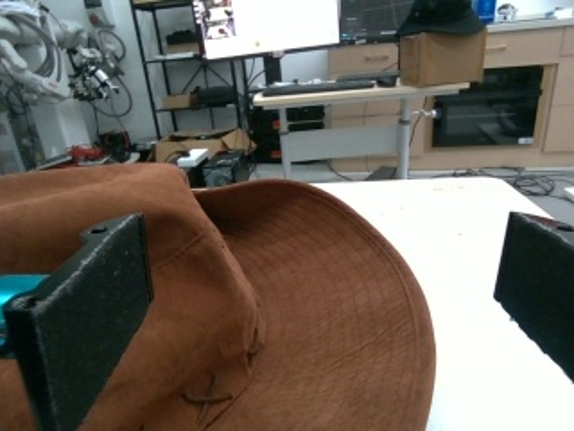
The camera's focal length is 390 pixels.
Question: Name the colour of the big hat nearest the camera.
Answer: Brown

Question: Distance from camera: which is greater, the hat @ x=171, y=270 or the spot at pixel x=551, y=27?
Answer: I think the spot at pixel x=551, y=27.

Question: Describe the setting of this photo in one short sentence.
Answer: It is a cluttered robotics lab with a white table in front and a desk with monitors behind.

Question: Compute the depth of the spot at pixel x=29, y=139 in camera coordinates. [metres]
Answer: It's about 2.80 metres away.

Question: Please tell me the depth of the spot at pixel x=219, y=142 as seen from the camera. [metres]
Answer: I'd say 2.62 metres.

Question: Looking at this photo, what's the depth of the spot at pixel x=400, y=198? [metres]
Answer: Its depth is about 0.43 metres.

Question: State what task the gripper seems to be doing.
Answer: Reaching to pick up a hat

